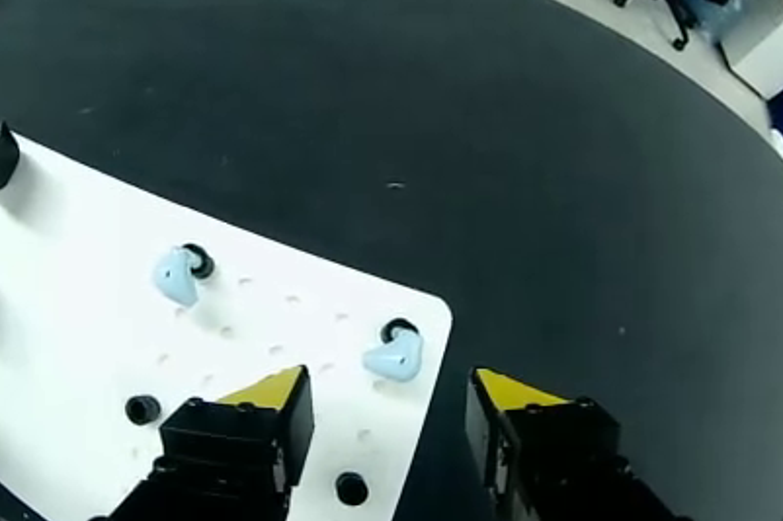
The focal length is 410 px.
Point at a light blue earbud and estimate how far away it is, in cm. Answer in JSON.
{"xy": [397, 360], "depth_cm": 11.6}
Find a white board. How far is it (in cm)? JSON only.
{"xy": [63, 330], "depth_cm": 12.4}
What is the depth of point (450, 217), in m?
0.18
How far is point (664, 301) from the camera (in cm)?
19.0
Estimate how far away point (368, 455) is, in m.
0.13
